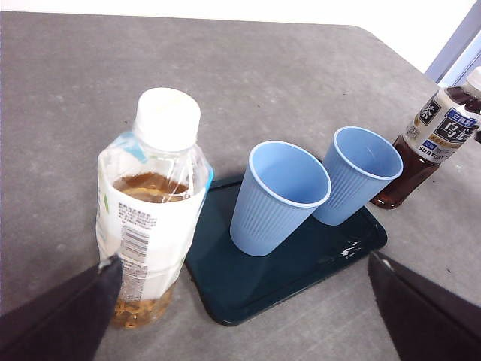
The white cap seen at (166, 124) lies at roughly 6.3 inches from the camera.
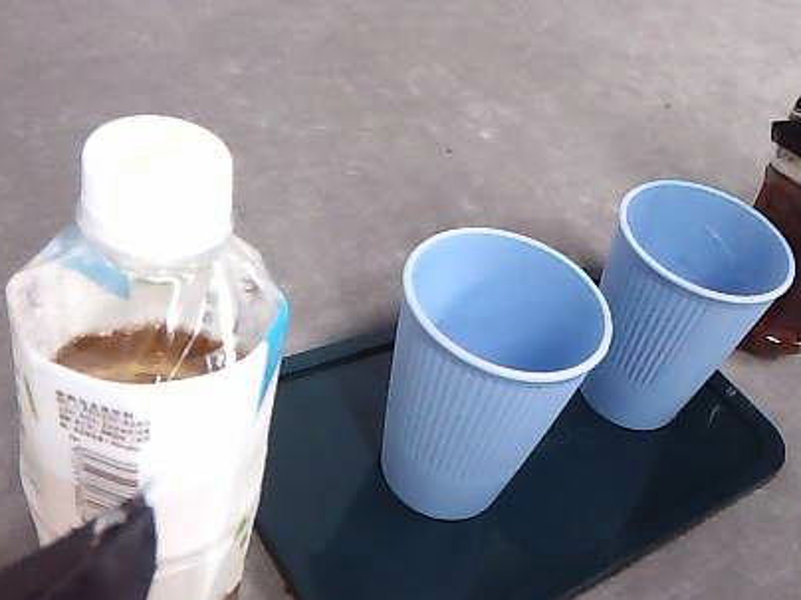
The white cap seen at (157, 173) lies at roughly 7.3 inches from the camera.
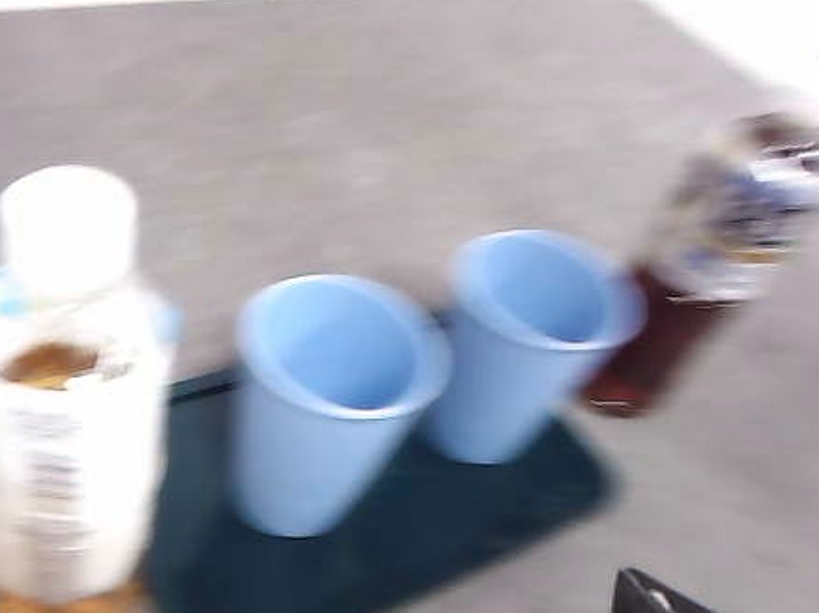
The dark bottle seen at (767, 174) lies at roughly 14.8 inches from the camera.
